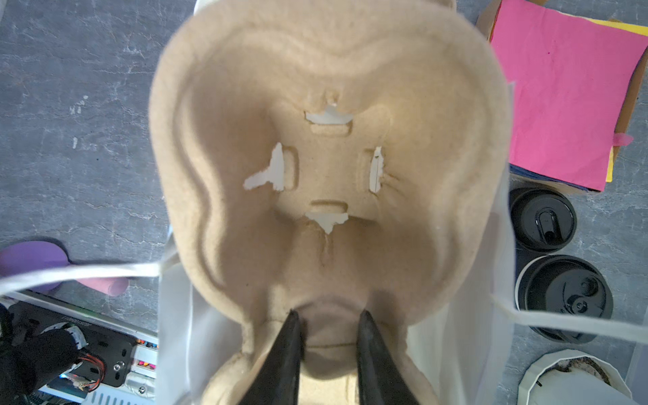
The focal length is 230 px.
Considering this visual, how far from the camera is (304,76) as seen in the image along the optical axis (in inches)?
2.67

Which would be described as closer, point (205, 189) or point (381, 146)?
point (205, 189)

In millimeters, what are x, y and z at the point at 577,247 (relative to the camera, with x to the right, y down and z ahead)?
(393, 78, 357)

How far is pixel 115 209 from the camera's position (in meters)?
0.357

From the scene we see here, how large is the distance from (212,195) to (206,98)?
2.8 cm

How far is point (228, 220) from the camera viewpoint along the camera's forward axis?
0.081 m

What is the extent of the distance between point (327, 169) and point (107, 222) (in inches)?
16.93

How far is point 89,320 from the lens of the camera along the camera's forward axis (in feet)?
1.156

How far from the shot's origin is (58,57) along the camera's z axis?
14.06 inches

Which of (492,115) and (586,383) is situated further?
(586,383)

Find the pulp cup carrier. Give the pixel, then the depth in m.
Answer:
(438, 176), 0.077 m

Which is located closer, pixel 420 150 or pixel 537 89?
pixel 420 150

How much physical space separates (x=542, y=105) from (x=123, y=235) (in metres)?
0.637

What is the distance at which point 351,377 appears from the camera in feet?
0.295

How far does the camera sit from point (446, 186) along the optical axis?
74 millimetres

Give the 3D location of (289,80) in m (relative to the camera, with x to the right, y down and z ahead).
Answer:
(-0.012, -0.034, 0.072)

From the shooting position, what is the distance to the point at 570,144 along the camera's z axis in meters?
0.306

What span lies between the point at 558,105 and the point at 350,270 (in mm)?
395

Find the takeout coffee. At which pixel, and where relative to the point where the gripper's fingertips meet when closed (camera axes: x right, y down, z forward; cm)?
(542,218), offset (30.0, -1.9, 22.1)
